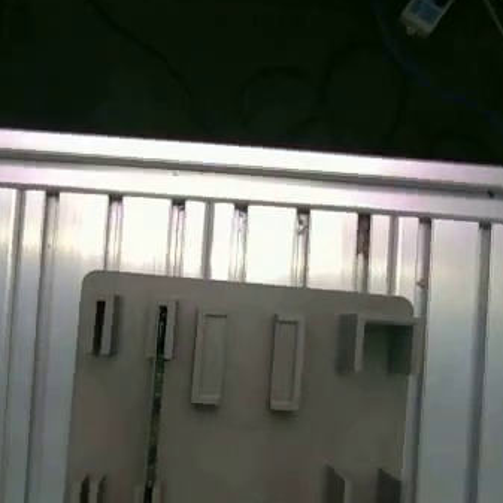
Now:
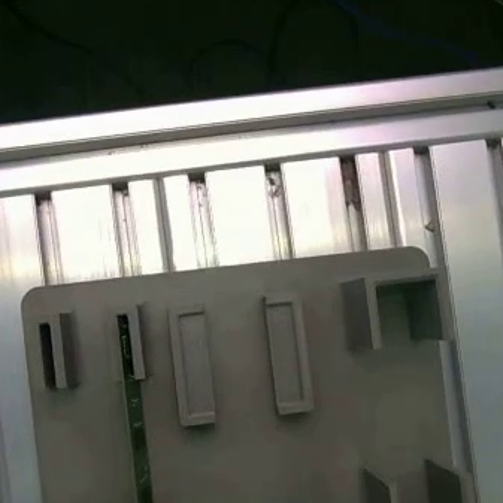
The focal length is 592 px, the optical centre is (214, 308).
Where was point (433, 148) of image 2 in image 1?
[435, 221]
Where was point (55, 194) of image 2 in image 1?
[126, 199]
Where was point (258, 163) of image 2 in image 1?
[293, 205]
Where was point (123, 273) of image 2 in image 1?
[167, 272]
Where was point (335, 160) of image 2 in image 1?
[354, 215]
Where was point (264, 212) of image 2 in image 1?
[290, 245]
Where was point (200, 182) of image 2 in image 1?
[243, 211]
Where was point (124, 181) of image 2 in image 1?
[183, 199]
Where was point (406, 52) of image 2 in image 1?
[447, 110]
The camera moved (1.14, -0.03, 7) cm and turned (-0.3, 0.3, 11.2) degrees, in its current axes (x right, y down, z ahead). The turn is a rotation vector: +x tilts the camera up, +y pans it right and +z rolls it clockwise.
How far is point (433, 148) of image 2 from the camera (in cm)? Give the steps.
Same point in image 1: (435, 221)
Lens distortion: small
Without the rotation = (435, 221) rotated by (0.3, -0.3, -11.2) degrees = (410, 177)
Shift in y = 177 - 148 = 29 px
Pixels from centre = 177 - 308 = -131 px
Depth = (focal length × move down - pixels from centre × move ahead) / shift = (592 × (-0.03) - (-131) × 7) / 29 = (-17.76 - (-917)) / 29 = 899.24 / 29 = 31.0 cm
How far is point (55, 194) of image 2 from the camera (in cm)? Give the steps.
Same point in image 1: (126, 199)
Lens distortion: small
Without the rotation = (126, 199) rotated by (0.3, -0.3, -11.2) degrees = (103, 215)
Shift in x = 103 - 55 = 48 px
Pixels from centre = 103 - 214 = -111 px
Depth = (focal length × move right - pixels from centre × move ahead) / shift = (592 × 1.14 - (-111) × 7) / 48 = (674.88 - (-777)) / 48 = 1451.88 / 48 = 30.2 cm
